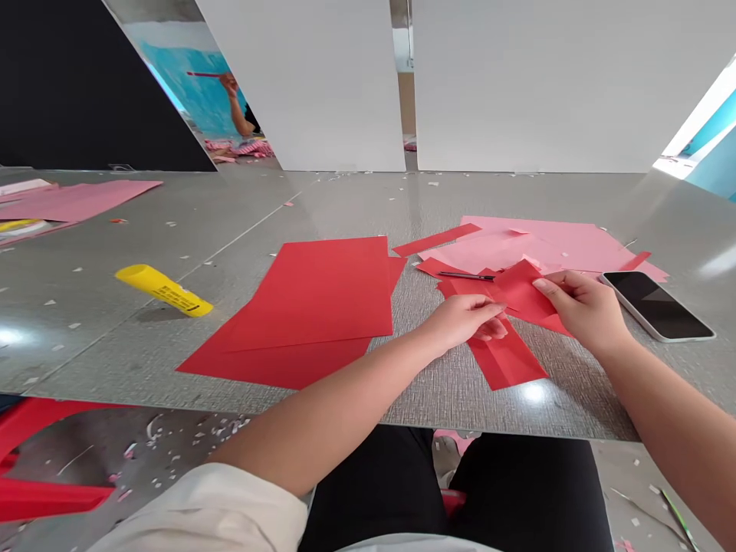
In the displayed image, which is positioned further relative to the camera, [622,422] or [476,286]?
[476,286]

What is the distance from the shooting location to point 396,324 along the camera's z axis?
1.086 feet

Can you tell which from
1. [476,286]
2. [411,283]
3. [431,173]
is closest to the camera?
[476,286]

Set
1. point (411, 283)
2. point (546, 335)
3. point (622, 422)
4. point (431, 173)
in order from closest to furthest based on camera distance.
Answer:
point (622, 422)
point (546, 335)
point (411, 283)
point (431, 173)

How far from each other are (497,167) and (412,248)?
1.971ft

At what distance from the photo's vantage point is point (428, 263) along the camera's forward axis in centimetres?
42.0

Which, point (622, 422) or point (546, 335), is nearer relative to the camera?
point (622, 422)

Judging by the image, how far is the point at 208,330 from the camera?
0.394m

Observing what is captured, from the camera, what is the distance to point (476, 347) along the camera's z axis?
0.896 feet

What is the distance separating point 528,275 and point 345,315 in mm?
252

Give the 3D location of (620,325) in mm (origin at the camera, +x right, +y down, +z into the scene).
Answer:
(224, 60, 168)

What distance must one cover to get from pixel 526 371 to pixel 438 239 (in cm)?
34.3

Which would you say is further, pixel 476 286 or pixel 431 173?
pixel 431 173

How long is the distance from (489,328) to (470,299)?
0.053 m

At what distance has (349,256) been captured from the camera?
483mm

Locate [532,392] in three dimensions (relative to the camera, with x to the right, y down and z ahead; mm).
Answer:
(172, 166, 221)

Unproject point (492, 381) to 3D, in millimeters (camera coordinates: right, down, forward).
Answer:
(136, 155, 241)

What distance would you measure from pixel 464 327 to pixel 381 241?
0.332 m

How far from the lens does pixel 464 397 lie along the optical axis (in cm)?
23.7

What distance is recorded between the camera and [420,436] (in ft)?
1.577

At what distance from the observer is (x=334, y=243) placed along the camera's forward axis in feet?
1.734

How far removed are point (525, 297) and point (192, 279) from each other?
53.6 cm

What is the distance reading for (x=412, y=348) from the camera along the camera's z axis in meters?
0.219
